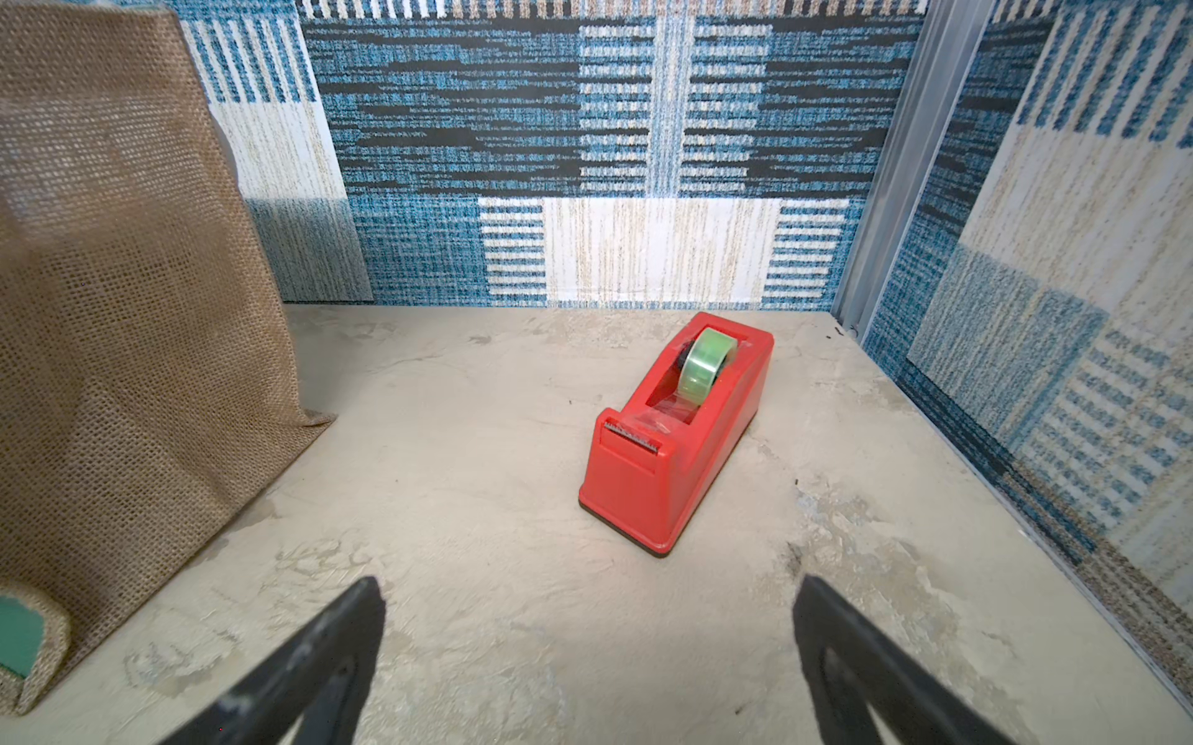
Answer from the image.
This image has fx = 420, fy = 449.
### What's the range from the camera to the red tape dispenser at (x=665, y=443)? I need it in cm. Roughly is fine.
21 cm.

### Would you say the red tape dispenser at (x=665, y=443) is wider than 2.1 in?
Yes.

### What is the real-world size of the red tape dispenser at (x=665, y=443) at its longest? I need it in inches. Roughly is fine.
6 in.

